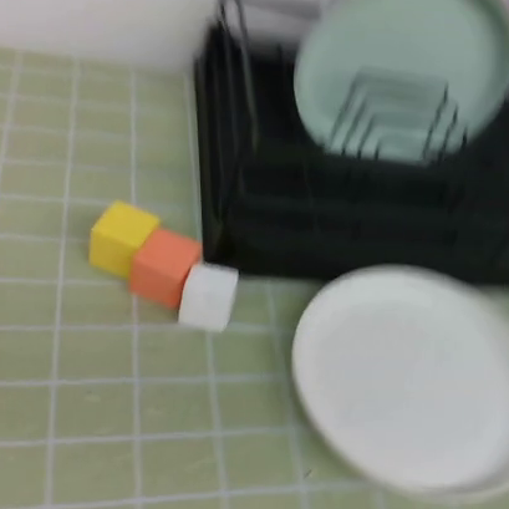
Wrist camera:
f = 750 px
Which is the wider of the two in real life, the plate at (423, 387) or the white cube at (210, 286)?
plate

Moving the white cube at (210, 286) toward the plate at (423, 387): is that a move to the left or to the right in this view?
right

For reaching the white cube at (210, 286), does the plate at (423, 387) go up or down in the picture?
up

